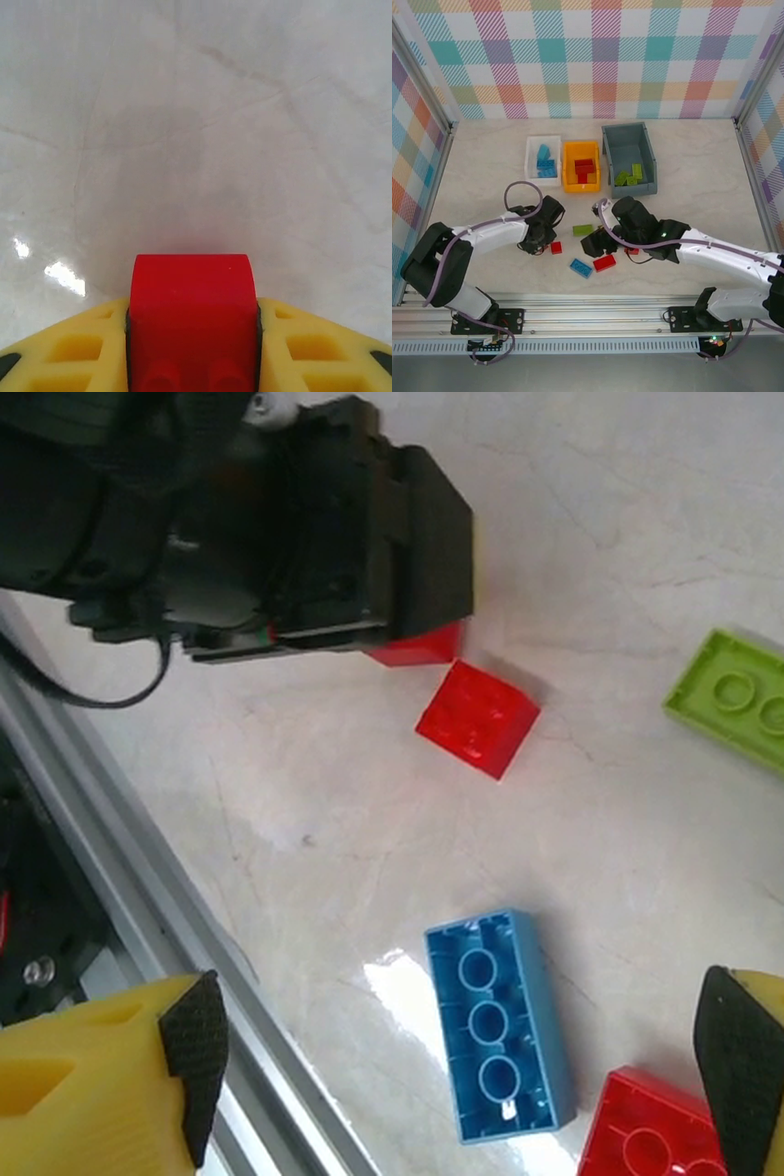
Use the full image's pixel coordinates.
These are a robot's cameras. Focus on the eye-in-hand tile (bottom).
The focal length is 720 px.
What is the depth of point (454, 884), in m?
0.26
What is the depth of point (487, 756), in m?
0.25
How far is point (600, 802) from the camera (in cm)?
24.5
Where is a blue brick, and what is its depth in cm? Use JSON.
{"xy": [499, 1021], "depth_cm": 22.4}
